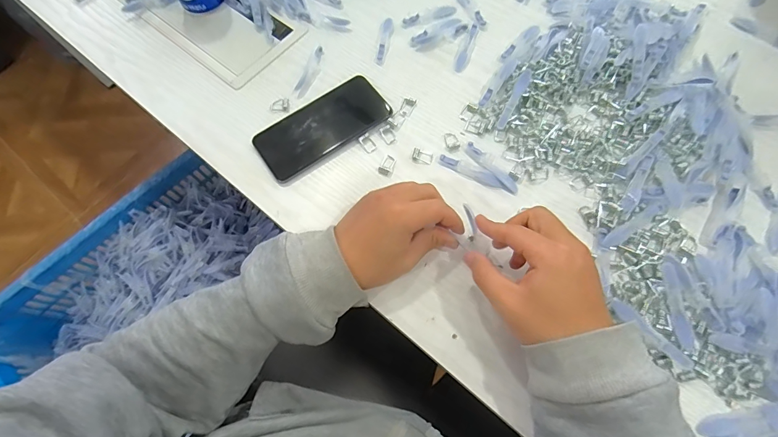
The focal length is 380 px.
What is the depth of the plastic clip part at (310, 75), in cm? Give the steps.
Edges: (322, 47), (296, 98)
Actual span parallel to the image plane ≈ 7.5 cm
Span in pixels = √((322 - 296)² + (98 - 47)²) = 57 px
Distance from the camera = focal length × actual span / span in pixels = 380 × 7.5 / 57 = 50.0 cm
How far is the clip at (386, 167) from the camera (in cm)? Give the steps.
Edges: (392, 157), (382, 175)
Actual span parallel to the image plane ≈ 2.4 cm
Span in pixels = √((392 - 382)² + (175 - 157)²) = 21 px
Distance from the camera = focal length × actual span / span in pixels = 380 × 2.4 / 21 = 43.4 cm
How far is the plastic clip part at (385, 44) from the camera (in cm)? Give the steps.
Edges: (389, 17), (379, 65)
Actual span parallel to the image plane ≈ 6.6 cm
Span in pixels = √((389 - 379)² + (65 - 17)²) = 49 px
Distance from the camera = focal length × actual span / span in pixels = 380 × 6.6 / 49 = 51.2 cm
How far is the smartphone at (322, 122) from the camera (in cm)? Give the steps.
Edges: (264, 162), (378, 92)
Actual span parallel to the image plane ≈ 16.3 cm
Span in pixels = √((378 - 264)² + (162 - 92)²) = 134 px
Distance from the camera = focal length × actual span / span in pixels = 380 × 16.3 / 134 = 46.2 cm
